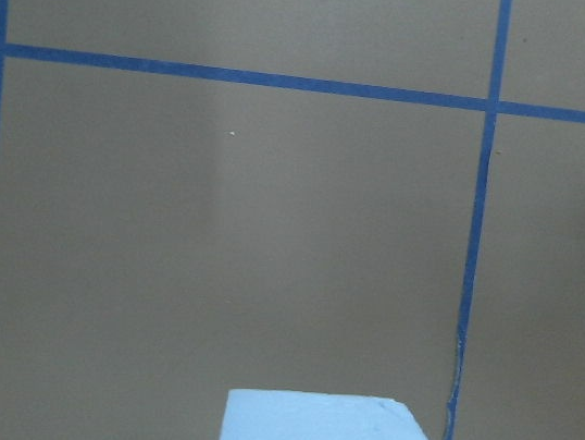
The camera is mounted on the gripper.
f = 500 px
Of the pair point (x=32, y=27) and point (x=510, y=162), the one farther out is point (x=510, y=162).
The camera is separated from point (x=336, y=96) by 407 mm.
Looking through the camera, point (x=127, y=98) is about 385 mm away.
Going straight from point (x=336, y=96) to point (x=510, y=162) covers 159 mm.
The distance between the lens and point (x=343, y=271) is 414 mm.
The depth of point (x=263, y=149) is 401 mm.
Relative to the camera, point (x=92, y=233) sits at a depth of 385 mm.
